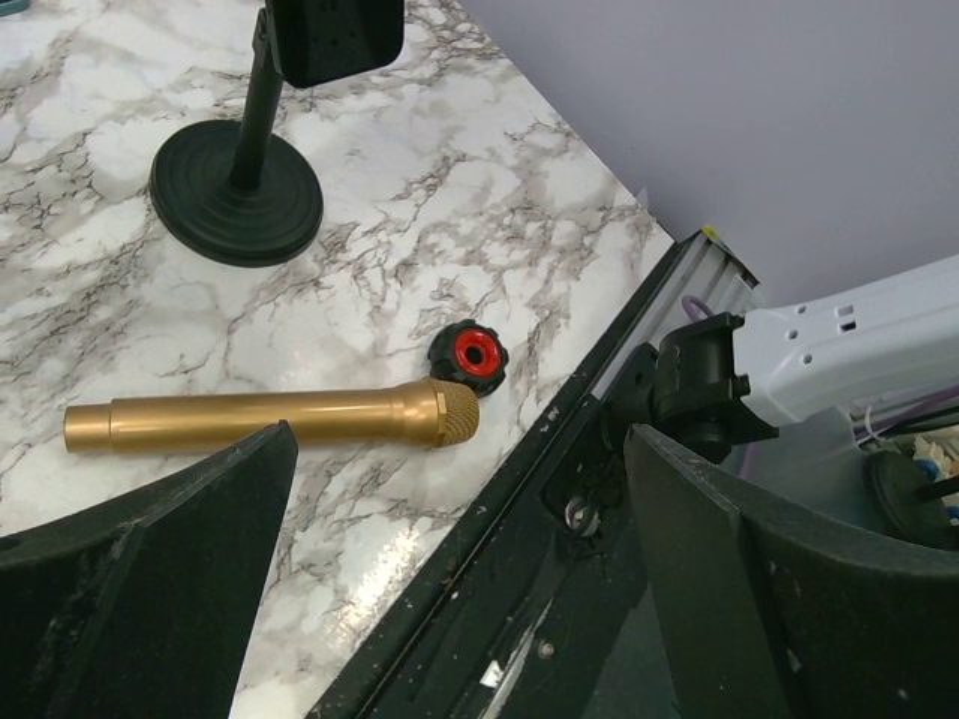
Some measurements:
The gap between the jaw tips and the phone at pixel (324, 41) is about 21.7 centimeters.
To line the gripper up with the stand at pixel (234, 193), it needs to move 16.1 centimeters to the left.
